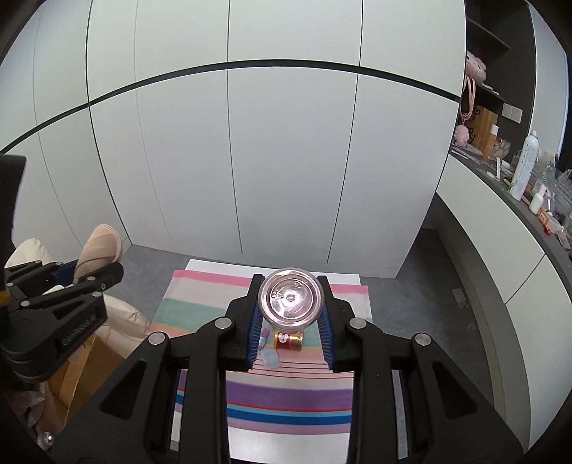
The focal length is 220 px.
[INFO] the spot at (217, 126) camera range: 782 millimetres.
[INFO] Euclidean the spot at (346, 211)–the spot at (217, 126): 654 millimetres.
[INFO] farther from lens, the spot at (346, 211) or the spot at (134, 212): The spot at (134, 212).
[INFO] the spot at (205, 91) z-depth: 694 millimetres.
